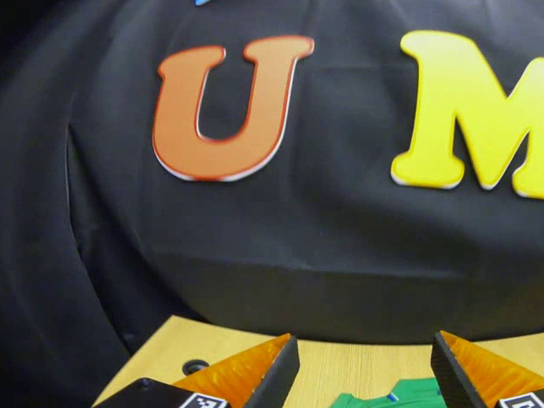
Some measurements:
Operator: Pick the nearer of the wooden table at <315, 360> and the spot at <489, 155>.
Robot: The spot at <489, 155> is nearer.
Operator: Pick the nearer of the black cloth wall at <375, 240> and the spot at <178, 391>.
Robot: The spot at <178, 391> is nearer.
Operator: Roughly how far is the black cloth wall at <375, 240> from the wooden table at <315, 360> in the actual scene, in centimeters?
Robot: That's roughly 27 centimeters.
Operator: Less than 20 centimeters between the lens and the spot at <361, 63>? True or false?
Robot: false
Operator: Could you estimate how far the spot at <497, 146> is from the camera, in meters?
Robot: The depth is 0.29 meters.
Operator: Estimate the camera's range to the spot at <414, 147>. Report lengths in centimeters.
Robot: Roughly 34 centimeters from the viewpoint.
